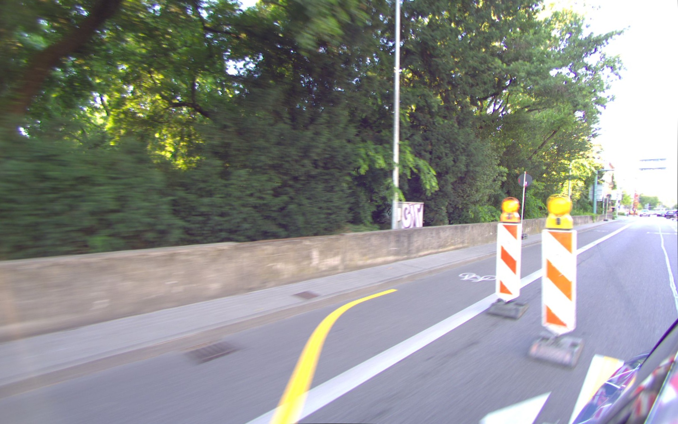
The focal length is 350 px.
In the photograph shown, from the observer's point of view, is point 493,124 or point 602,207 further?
point 602,207

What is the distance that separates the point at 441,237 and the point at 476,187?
15.8 ft

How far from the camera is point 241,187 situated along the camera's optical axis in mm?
7212

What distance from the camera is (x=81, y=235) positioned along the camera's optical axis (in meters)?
4.91

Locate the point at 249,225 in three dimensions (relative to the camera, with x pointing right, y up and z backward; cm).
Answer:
(-180, -35, -740)

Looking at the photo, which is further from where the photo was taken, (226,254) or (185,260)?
(226,254)

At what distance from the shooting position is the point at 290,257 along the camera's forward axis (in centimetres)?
628

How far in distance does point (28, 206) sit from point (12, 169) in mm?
466

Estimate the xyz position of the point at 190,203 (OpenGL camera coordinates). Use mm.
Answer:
(-2664, 78, -6499)

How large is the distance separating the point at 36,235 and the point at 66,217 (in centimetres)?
44

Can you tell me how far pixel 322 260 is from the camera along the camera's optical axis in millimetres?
6891

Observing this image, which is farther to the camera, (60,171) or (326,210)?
(326,210)

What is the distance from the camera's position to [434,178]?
12.1 meters

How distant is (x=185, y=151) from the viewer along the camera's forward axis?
308 inches

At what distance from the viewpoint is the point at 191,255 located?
4951 mm

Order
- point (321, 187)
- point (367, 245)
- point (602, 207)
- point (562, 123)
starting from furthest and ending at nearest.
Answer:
point (602, 207)
point (562, 123)
point (321, 187)
point (367, 245)

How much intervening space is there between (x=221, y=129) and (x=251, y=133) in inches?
24.6

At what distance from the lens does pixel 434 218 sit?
13.0m

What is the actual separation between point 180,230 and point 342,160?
4673 millimetres

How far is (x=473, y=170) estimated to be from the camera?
13245mm

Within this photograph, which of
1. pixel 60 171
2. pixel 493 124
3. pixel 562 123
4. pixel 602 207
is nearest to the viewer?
pixel 60 171

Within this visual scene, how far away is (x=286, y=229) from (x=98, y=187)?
4.26 meters

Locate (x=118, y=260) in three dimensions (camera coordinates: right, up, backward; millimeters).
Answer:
(-2640, -617, -4278)
